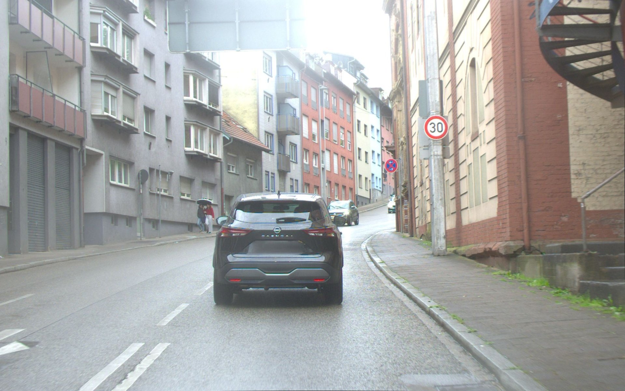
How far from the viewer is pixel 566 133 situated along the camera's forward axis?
19.7m

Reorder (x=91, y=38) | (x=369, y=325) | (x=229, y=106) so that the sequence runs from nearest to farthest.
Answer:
(x=369, y=325) → (x=91, y=38) → (x=229, y=106)

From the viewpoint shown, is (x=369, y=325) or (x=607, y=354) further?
(x=369, y=325)

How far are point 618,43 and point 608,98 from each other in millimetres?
1515

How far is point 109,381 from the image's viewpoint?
9.53 metres

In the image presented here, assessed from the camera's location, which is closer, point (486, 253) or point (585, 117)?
point (585, 117)

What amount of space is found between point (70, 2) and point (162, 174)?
13.2m

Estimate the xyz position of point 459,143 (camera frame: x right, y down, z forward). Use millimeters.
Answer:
(3619, -1166, 27021)

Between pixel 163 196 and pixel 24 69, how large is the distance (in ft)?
53.9

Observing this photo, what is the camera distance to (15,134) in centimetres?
3399

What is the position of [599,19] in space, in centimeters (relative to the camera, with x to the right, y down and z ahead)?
(512, -302, 1977)

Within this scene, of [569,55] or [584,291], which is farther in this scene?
[569,55]

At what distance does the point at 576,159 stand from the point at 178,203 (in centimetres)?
3835

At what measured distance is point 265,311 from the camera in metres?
14.8

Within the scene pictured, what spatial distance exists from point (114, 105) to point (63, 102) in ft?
21.4

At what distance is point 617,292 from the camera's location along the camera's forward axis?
14457 mm

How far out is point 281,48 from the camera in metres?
28.0

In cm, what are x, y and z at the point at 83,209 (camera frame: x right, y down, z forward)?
(-854, 66, 4208)

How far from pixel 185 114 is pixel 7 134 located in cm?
2492

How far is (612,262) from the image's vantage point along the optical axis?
52.6 feet

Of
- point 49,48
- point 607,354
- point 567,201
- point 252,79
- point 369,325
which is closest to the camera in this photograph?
point 607,354

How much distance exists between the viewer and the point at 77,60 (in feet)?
133

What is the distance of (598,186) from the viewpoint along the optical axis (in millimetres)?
19591
